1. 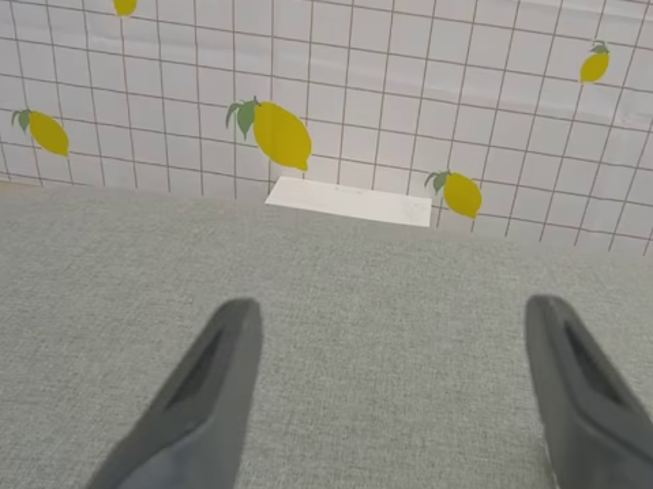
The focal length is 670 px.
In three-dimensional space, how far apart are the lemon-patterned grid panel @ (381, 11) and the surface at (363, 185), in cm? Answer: It's about 24 centimeters.
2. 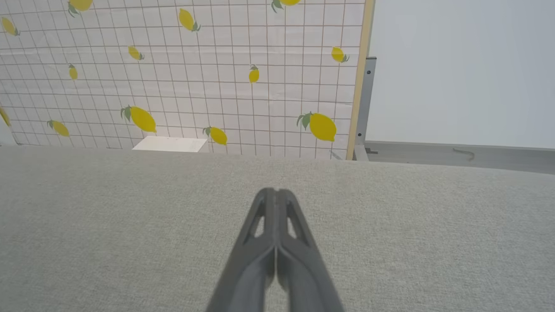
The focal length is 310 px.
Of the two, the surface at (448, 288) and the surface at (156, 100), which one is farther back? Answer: Farther: the surface at (156, 100)
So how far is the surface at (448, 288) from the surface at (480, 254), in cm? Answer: About 6 centimeters, straight-line.
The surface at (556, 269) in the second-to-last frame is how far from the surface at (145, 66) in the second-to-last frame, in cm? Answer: Looks like 71 centimeters.
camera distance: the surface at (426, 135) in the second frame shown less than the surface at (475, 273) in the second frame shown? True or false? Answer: False
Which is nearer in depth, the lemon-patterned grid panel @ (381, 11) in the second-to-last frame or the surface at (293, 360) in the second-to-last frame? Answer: It looks like the surface at (293, 360) in the second-to-last frame is nearer.
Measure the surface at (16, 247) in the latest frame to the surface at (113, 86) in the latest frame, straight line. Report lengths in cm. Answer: roughly 81 centimeters
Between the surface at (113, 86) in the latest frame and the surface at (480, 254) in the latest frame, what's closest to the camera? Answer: Going with the surface at (480, 254) in the latest frame.
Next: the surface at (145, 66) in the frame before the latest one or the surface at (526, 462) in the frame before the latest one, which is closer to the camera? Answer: The surface at (526, 462) in the frame before the latest one is closest.
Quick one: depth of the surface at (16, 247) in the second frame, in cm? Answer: It's roughly 30 centimeters from the lens.
